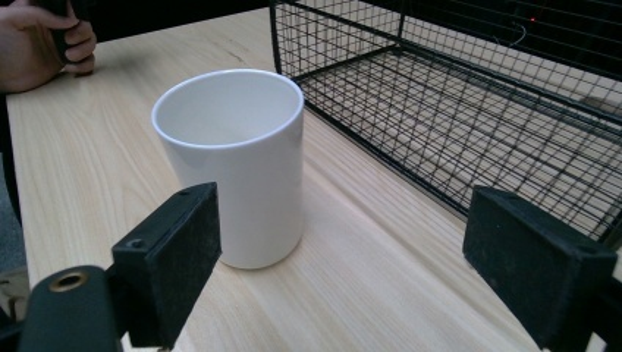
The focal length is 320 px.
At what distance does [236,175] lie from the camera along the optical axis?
0.14 meters

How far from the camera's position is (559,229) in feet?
0.23

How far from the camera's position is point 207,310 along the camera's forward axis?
0.18 m

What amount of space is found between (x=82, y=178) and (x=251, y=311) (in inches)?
7.62

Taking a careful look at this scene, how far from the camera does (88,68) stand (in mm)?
402

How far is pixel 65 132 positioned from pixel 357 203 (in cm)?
29.5

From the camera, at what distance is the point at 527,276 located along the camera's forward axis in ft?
0.24

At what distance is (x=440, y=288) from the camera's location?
19.5cm

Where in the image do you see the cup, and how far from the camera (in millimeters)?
[233, 159], 134 millimeters

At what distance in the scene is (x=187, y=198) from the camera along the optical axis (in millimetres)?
83

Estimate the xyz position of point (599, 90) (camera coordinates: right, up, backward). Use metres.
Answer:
(0.339, 0.101, -0.373)

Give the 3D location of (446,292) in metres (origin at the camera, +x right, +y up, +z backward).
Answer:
(0.083, -0.071, -0.193)

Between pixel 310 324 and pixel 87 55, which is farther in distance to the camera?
pixel 87 55

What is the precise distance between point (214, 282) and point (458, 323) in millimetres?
145

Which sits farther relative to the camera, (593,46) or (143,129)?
(593,46)

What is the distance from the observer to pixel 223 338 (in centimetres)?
17.3

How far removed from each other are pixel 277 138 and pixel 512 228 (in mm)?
93
